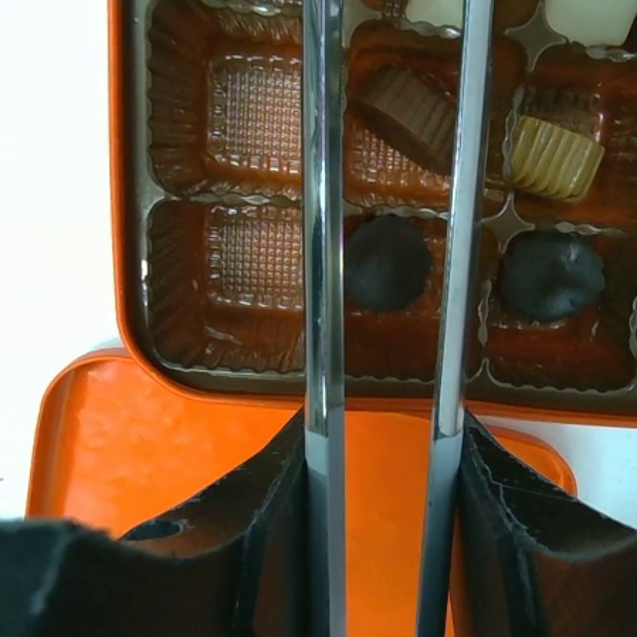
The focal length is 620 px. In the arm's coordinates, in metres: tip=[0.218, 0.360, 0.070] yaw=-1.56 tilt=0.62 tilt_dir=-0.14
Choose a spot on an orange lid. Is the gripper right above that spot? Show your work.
Orange lid: at (135, 446)
Going straight down, the gripper lands at: (382, 405)
Error right in the picture ≈ -0.080 m
Error up in the picture ≈ -0.035 m
Picture right, in the arm's axes = (cos(yaw), sin(yaw)) = (cos(-1.56), sin(-1.56)) = (0.011, -1.000)
Picture up, in the arm's axes = (-sin(yaw), cos(yaw)) = (1.000, 0.011)
Move = error right × picture right + error up × picture up = -0.080 × (0.011, -1.000) + (-0.035) × (1.000, 0.011) = (-0.036, 0.080) m
New position = tip + move = (0.218, 0.360) + (-0.036, 0.080) = (0.182, 0.440) m
Length of the move = √((-0.036)² + 0.080²) = 0.088 m
Lined up (within 0.02 m)? 0.088 ≥ 0.02, so no
